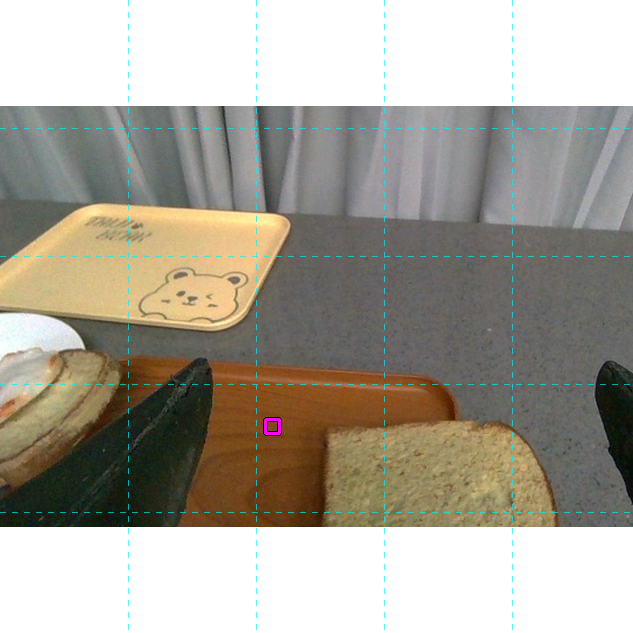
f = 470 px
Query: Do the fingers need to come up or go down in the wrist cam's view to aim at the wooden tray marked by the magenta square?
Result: down
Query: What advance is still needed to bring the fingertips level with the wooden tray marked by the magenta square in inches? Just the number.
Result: 6.9
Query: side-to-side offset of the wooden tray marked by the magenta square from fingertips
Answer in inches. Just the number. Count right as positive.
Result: -3.2
